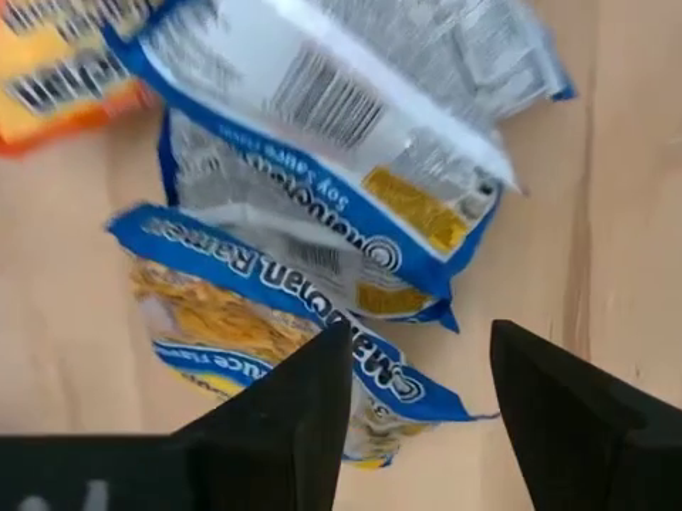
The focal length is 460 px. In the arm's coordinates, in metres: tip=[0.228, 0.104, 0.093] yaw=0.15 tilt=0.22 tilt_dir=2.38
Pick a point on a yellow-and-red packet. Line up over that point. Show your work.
Yellow-and-red packet: pixel (56, 83)
Spot straight below the gripper: (437, 279)
Gap right in the picture ≈ -0.151 m
Gap up in the picture ≈ 0.072 m
Picture right, in the arm's axes = (cos(yaw), sin(yaw)) = (cos(0.15), sin(0.15)) = (0.989, 0.149)
Picture up, in the arm's axes = (-sin(yaw), cos(yaw)) = (-0.149, 0.989)
Move = gap right × picture right + gap up × picture up = -0.151 × (0.989, 0.149) + 0.072 × (-0.149, 0.989) = (-0.160, 0.049) m
New position = tip + move = (0.228, 0.104) + (-0.160, 0.049) = (0.068, 0.153) m
Length of the move = √((-0.160)² + 0.049²) = 0.167 m
Lined up before the move (within 0.02 m)? 0.167 ≥ 0.02, so no
